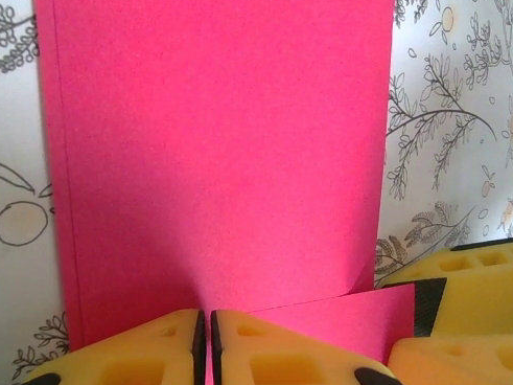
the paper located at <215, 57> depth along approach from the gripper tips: 0.8 in.
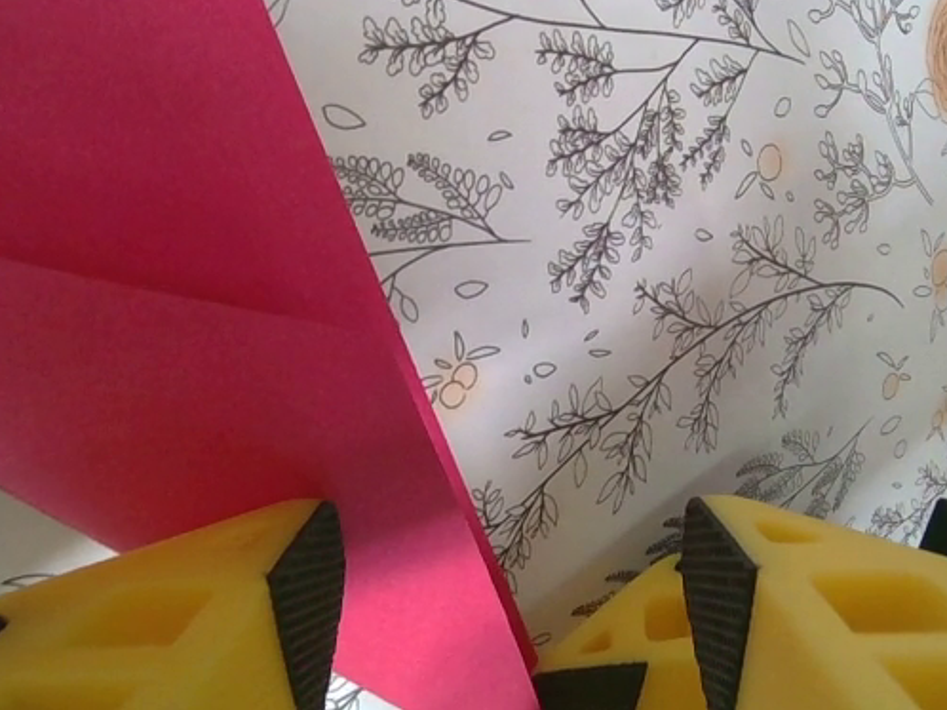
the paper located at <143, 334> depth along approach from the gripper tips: 0.3 in.
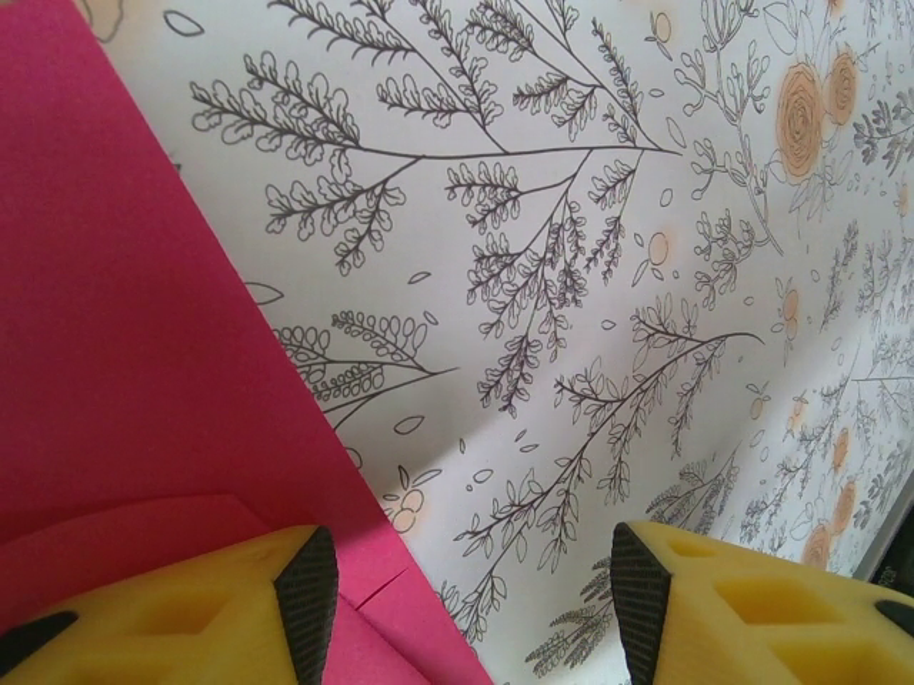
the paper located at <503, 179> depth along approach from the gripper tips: 1.8 in.
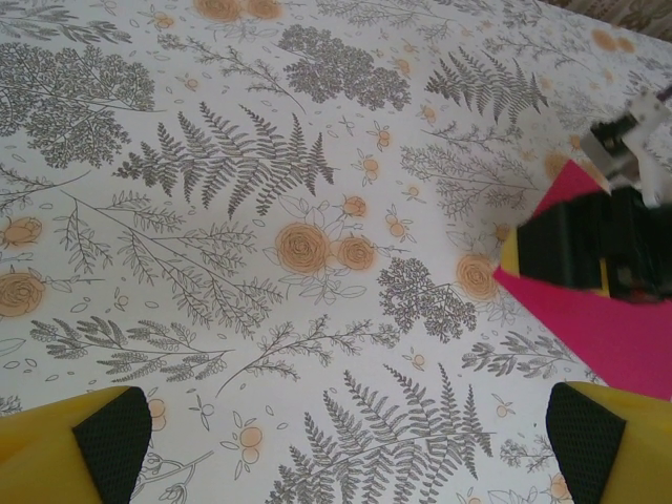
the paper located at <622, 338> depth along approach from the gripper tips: 8.4 in.
